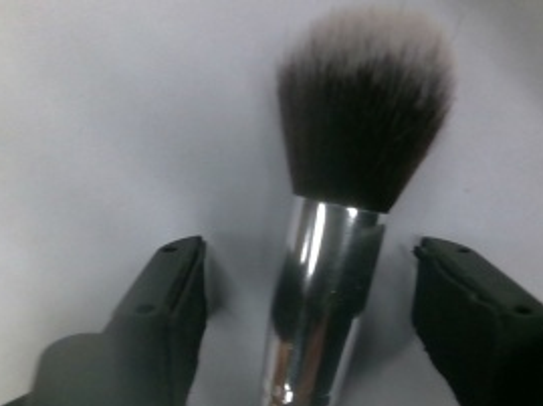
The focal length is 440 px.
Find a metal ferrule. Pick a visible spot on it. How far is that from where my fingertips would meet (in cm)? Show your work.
Where the fingertips would meet: at (306, 275), depth ≈ 11.2 cm
Metal ferrule: at (336, 231), depth ≈ 8.9 cm
Forward = object depth - fingertip depth = 8.9 - 11.2 = -2.3 cm
Right of the fingertips ≈ 0.4 cm
Down from the fingertips ≈ -1.1 cm
Distance = sqrt(forward^2 + right^2 + down^2) = sqrt((-2.3)^2 + 0.4^2 + (-1.1)^2) = 2.6 cm
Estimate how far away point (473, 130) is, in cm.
10.1
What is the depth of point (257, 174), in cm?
10.5
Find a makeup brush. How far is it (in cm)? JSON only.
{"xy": [366, 79], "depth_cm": 7.7}
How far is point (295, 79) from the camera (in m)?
0.085
